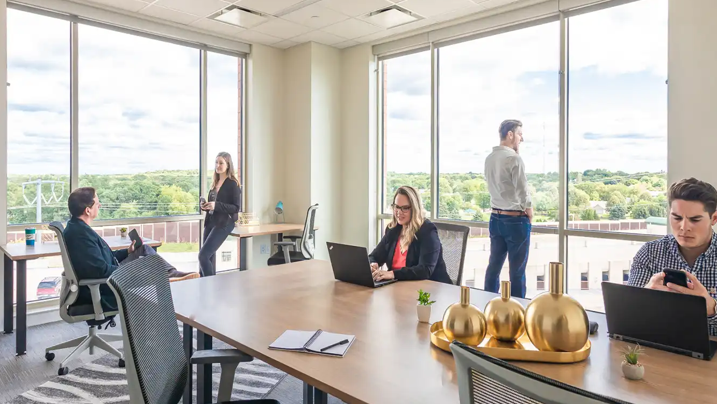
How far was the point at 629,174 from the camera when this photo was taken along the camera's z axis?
422 cm

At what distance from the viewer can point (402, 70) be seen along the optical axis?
19.3ft

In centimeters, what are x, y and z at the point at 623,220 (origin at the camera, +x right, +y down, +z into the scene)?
(228, 16, 424)

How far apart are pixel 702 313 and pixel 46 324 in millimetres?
4746

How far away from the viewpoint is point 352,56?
6.16 meters

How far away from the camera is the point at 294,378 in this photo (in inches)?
127

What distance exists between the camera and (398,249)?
9.87ft

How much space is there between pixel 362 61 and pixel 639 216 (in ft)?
11.7

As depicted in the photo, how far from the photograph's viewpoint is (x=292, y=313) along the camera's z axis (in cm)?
197

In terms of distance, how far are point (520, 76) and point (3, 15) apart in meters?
4.75

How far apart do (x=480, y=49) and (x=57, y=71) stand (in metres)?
4.26

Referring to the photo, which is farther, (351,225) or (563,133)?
(351,225)

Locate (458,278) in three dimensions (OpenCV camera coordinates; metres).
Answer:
(0.61, 0.47, 2.96)

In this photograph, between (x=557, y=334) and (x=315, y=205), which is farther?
(x=315, y=205)

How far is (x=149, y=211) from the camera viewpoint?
511 cm

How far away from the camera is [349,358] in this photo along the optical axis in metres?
1.50

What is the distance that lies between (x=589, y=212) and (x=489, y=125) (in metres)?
1.32

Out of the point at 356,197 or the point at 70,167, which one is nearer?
the point at 70,167

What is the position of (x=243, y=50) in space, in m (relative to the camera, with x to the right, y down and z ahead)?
(-1.44, -1.88, 5.82)

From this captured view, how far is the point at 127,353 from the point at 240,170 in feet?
16.4

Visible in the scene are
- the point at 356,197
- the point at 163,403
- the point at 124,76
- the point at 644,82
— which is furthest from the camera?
the point at 356,197

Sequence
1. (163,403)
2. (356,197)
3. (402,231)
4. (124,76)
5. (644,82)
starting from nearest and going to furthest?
(163,403) < (402,231) < (644,82) < (124,76) < (356,197)

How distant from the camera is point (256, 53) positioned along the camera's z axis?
5.91 m
